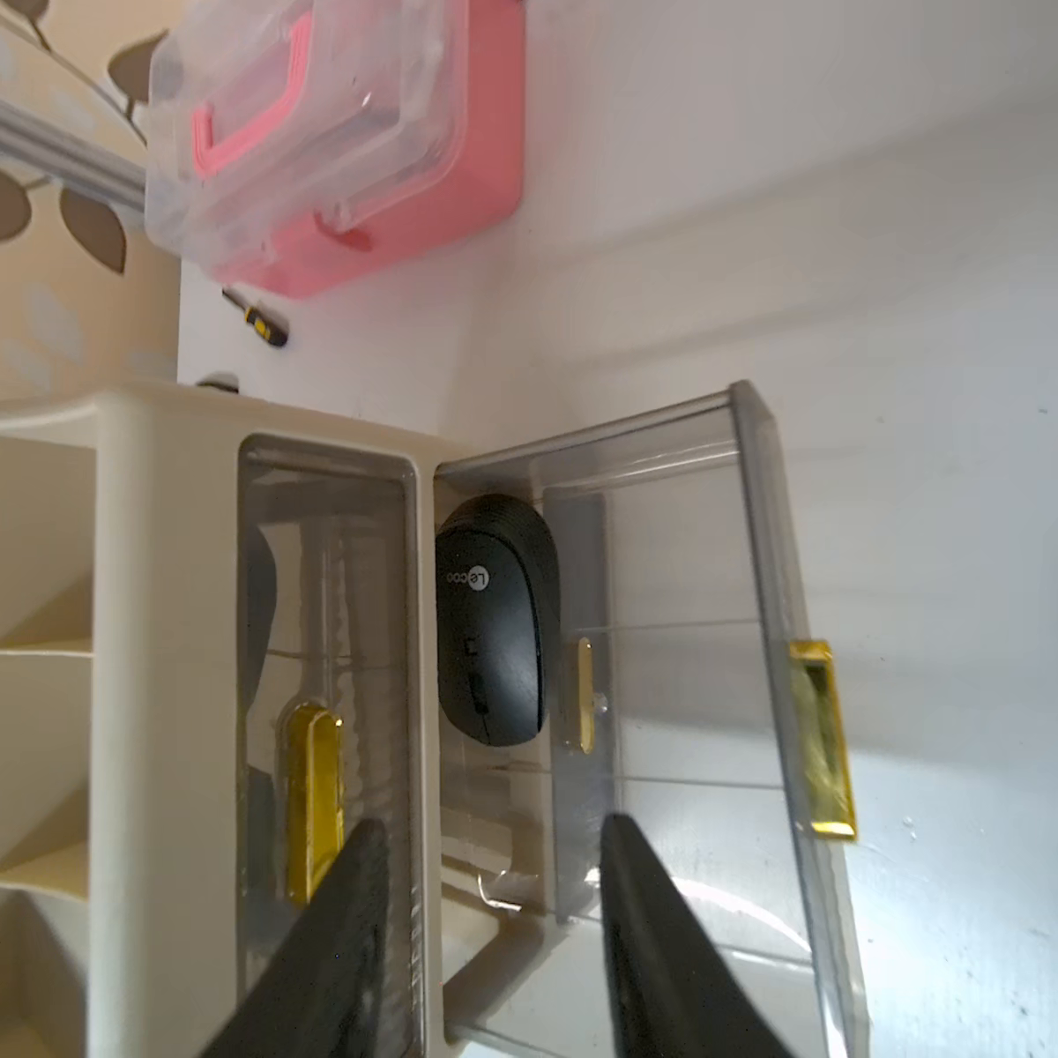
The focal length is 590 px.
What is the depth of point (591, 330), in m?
0.341
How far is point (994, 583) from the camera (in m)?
0.231
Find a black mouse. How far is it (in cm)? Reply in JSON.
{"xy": [499, 711], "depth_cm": 24.0}
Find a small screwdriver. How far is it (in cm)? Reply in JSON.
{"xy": [270, 328], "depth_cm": 50.3}
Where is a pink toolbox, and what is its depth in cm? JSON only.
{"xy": [334, 115], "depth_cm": 30.8}
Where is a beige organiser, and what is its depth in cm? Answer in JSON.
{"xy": [116, 575], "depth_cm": 13.0}
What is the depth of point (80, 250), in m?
0.635
